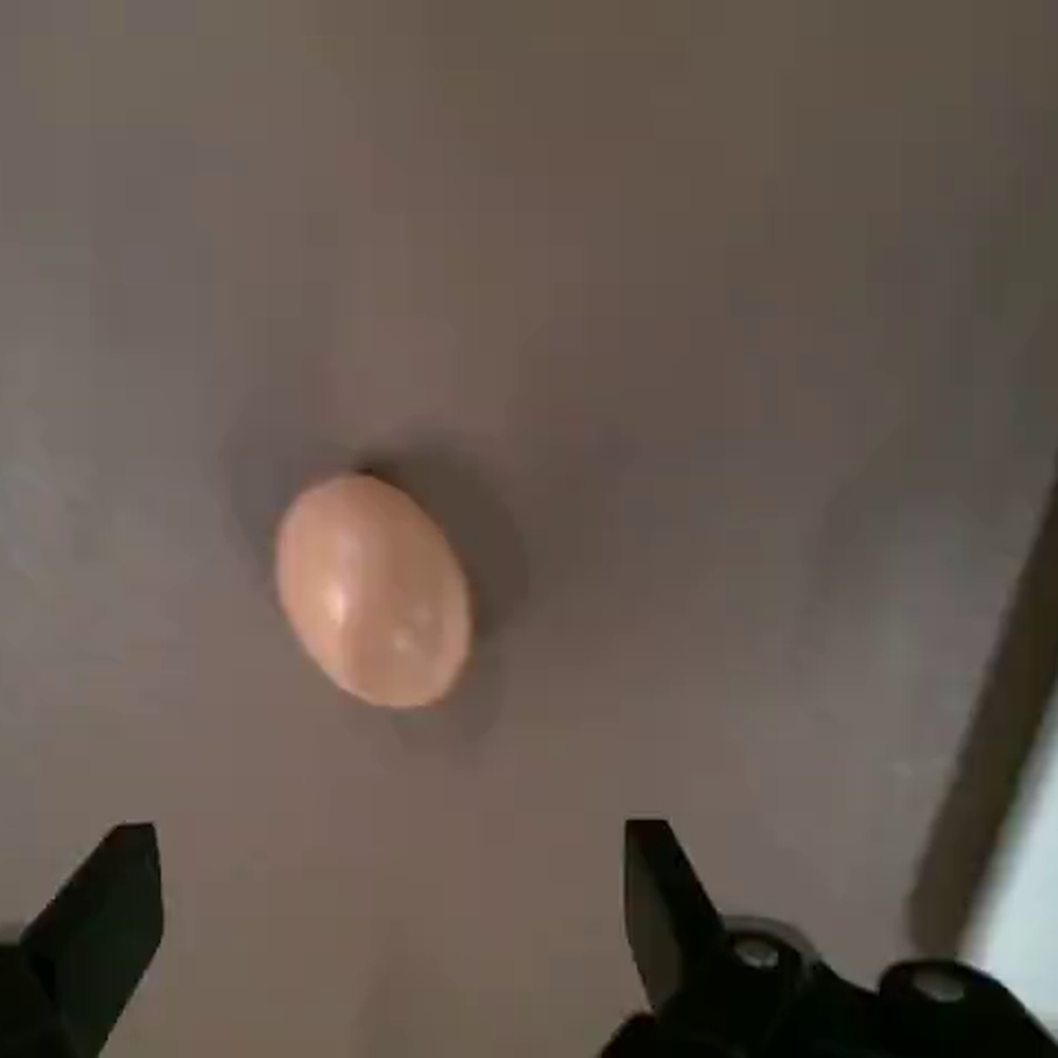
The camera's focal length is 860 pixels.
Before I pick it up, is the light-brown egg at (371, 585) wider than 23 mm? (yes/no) Yes
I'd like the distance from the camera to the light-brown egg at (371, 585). Around 0.197 m
